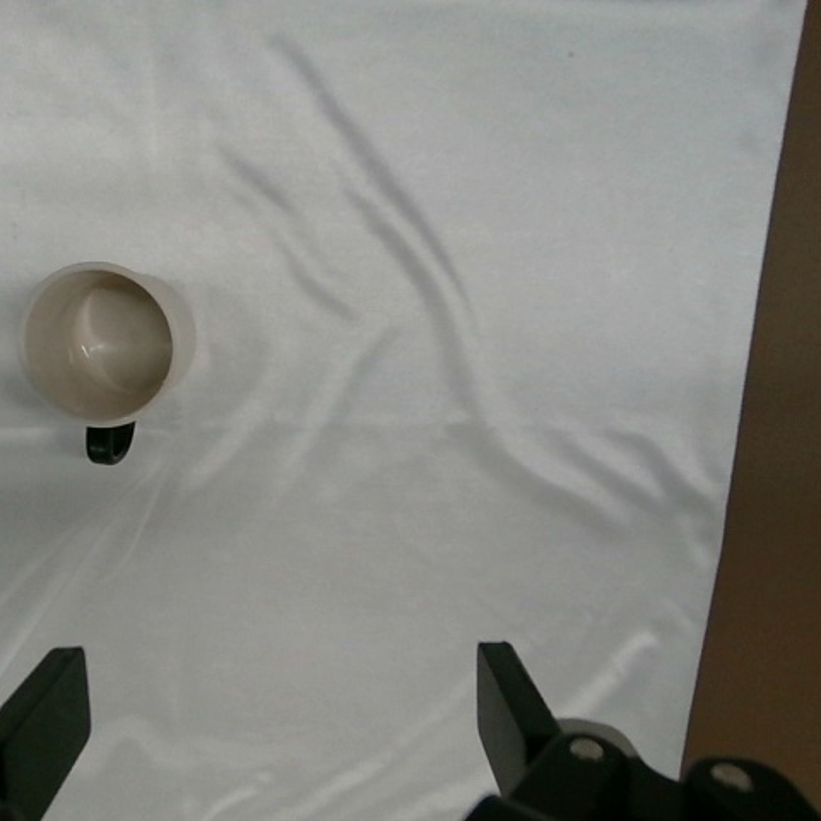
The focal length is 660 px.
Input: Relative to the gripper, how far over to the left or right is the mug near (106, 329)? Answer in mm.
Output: left: 141 mm
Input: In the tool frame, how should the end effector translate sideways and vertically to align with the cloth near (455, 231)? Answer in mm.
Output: right: 101 mm; up: 150 mm
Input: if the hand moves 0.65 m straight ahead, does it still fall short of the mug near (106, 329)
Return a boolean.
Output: false
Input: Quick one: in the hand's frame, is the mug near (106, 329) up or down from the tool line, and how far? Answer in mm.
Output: up: 83 mm
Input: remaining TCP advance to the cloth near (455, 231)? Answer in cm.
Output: about 31.0 cm
